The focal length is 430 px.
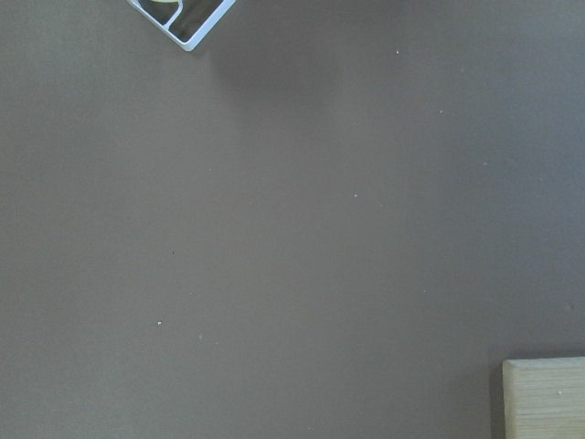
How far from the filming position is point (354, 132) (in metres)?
0.373

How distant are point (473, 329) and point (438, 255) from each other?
0.069 m

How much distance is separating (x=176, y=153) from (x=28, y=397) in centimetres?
24.4

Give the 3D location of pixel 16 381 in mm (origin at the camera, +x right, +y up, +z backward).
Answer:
(-237, -137, -362)

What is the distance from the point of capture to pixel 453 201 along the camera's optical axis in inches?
14.52

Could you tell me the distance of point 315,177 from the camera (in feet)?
1.217

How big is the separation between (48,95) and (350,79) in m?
0.268

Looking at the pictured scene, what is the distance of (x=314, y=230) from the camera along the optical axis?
1.207 ft

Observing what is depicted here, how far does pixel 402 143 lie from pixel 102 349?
314 mm

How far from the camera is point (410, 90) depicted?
37.5cm

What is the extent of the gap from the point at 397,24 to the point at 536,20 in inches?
4.90

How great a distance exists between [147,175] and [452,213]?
0.878 feet

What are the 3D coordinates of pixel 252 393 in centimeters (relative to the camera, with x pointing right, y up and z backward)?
(-3.4, -14.6, -36.0)

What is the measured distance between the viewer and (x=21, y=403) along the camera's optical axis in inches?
14.22

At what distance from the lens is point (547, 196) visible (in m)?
0.368

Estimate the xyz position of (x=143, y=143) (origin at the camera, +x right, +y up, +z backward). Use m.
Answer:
(-0.131, 0.069, -0.374)

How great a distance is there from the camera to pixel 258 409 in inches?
14.16

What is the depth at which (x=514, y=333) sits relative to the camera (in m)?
0.361
